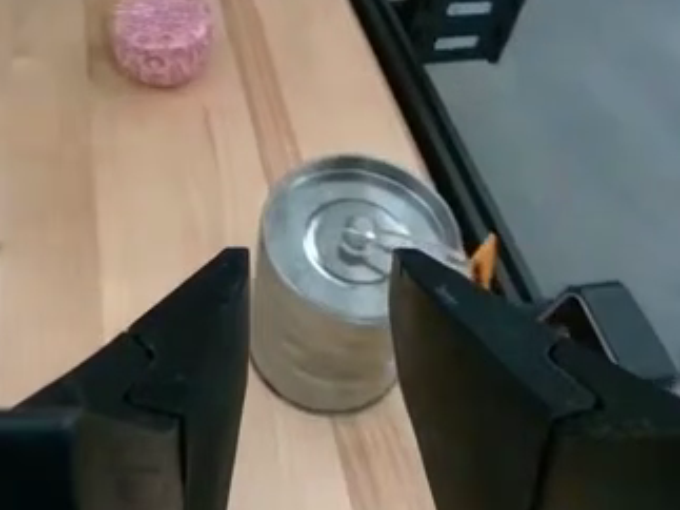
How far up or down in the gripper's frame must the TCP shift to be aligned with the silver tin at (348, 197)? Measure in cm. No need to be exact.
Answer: Down 5 cm
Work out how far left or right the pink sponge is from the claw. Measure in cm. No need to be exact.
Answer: Left 7 cm
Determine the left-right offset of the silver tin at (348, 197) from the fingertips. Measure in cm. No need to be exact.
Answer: Right 3 cm
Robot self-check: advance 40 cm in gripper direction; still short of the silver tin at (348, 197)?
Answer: No
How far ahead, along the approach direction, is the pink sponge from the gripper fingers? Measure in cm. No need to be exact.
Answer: 32 cm
